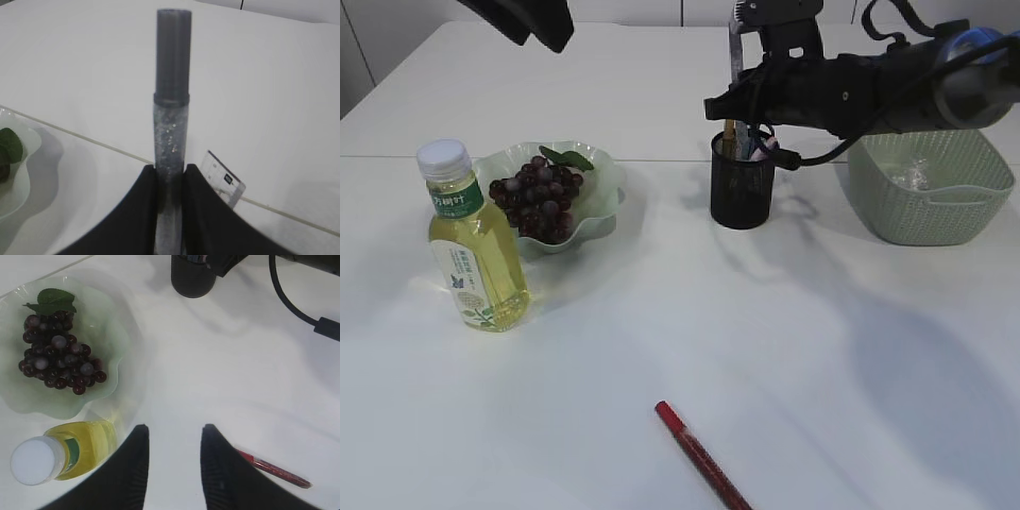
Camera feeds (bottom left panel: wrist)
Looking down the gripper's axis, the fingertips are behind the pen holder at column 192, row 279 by 0.335 metres.
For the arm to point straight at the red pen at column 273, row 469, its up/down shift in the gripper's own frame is 0.213 metres down.
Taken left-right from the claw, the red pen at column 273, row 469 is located 0.157 metres right.
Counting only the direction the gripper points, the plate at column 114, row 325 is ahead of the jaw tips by 0.312 metres.
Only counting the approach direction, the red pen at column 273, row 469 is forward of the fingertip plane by 0.229 metres.
